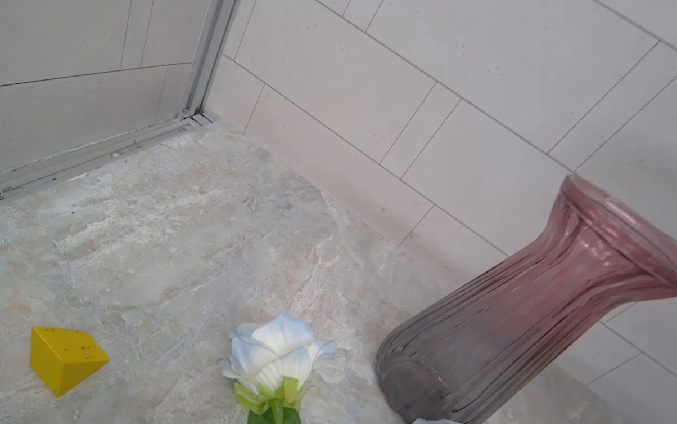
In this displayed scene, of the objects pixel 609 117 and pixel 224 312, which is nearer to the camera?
pixel 224 312

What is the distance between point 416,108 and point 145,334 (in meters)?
0.446

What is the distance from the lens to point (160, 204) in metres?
0.372

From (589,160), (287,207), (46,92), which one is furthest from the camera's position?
(589,160)

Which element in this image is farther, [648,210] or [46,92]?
[648,210]

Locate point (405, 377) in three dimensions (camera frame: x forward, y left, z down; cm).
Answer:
(34.4, -5.6, 13.9)

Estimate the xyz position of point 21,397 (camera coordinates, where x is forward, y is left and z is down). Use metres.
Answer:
(0.184, 0.189, 0.104)

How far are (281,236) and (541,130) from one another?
354 mm

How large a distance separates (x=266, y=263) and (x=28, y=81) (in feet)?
0.927

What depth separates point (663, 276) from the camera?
0.889ft

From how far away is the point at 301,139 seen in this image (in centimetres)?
60.7

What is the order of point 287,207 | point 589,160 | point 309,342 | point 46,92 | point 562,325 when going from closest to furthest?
point 309,342
point 562,325
point 46,92
point 287,207
point 589,160

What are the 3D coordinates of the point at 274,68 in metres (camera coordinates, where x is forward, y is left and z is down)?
(0.583, 0.103, -0.200)

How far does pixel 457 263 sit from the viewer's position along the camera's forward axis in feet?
2.015

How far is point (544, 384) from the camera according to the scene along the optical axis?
53.6 centimetres

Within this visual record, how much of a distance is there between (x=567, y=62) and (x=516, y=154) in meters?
0.106

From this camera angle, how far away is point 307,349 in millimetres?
265

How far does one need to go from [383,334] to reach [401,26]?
36.6 cm

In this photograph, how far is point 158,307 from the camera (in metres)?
0.284

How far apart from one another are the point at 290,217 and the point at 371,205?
0.166m

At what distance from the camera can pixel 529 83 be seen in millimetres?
542

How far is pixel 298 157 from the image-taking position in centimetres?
61.5

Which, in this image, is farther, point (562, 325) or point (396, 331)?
point (396, 331)
